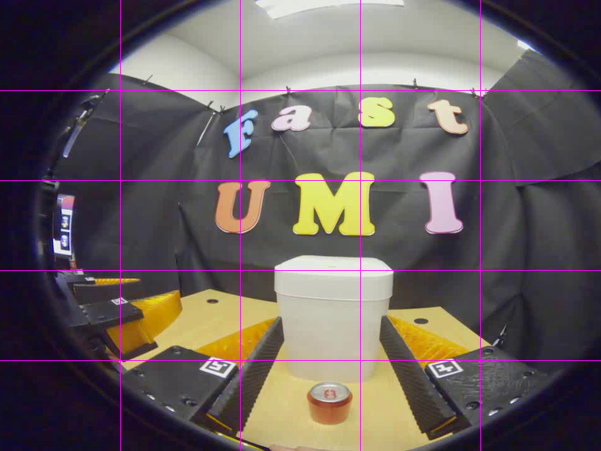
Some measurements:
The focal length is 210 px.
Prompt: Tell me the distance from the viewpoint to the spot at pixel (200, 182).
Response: 107.9 cm

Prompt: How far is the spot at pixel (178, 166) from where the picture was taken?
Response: 102.2 cm

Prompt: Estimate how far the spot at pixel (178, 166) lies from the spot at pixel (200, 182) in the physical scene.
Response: 20.7 cm

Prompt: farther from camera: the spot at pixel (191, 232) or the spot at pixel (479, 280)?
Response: the spot at pixel (191, 232)

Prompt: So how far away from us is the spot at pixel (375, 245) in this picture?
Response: 76.0 cm

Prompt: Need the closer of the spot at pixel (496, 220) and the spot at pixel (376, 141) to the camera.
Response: the spot at pixel (496, 220)

